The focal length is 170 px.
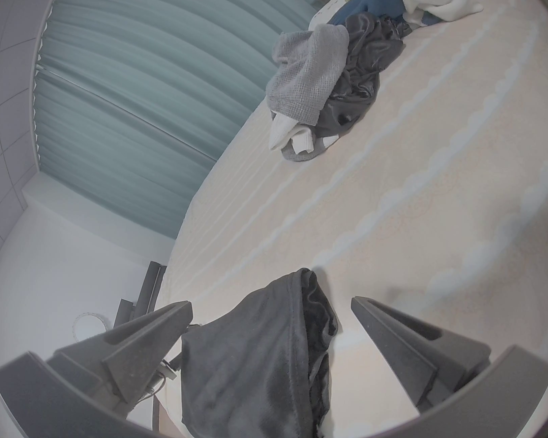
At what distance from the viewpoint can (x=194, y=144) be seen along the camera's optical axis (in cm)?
145.7

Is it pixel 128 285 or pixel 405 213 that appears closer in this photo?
pixel 405 213

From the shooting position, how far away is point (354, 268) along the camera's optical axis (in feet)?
0.457

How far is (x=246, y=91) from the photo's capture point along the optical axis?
116.8cm

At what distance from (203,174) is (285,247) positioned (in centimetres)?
173.7

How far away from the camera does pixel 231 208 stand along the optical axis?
0.464 m

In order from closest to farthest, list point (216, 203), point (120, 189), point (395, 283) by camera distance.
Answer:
point (395, 283) → point (216, 203) → point (120, 189)

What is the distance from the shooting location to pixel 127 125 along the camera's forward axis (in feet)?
3.930

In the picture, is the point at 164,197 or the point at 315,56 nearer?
the point at 315,56

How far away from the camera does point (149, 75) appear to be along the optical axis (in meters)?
0.939

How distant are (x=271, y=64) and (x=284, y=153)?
1261 millimetres

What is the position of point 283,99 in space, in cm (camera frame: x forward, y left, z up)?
(19.7, -1.4, 15.3)

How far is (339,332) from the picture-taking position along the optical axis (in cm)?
12.4

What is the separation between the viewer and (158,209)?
2018mm

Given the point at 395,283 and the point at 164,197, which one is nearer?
the point at 395,283

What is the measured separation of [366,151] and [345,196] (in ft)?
0.195

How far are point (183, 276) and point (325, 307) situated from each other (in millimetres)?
610

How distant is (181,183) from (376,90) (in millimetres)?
1970

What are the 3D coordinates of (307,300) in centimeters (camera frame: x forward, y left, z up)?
(13.8, -2.9, -6.8)

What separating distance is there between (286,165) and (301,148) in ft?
0.249

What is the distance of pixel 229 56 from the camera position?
37.51 inches

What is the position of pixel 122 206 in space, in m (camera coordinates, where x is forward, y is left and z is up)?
(1.898, 2.070, 0.162)

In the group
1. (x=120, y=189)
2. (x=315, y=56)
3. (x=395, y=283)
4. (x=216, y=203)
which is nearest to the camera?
(x=395, y=283)
